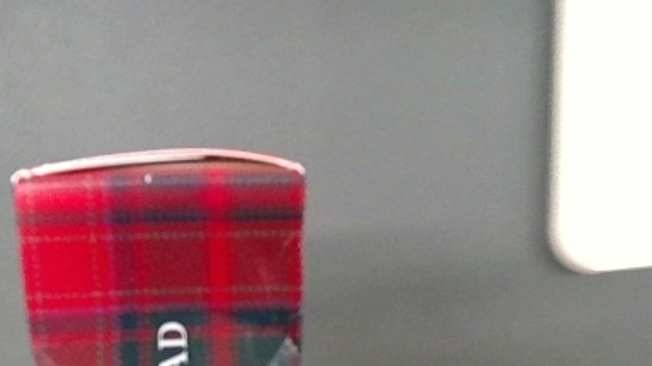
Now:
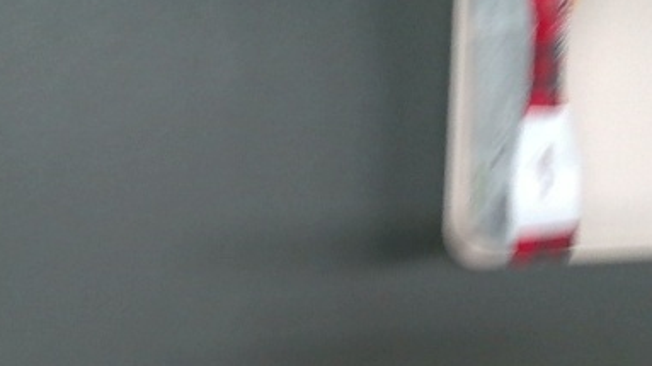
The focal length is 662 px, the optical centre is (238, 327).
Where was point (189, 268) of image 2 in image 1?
hidden
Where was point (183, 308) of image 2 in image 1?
hidden
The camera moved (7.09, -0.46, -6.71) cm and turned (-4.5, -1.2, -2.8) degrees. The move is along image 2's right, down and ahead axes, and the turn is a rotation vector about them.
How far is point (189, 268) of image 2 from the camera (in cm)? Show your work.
In image 1: hidden, so can't triangulate
Estimated depth ≈ 52.1 cm
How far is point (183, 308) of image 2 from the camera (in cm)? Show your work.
In image 1: hidden, so can't triangulate
Estimated depth ≈ 53.2 cm
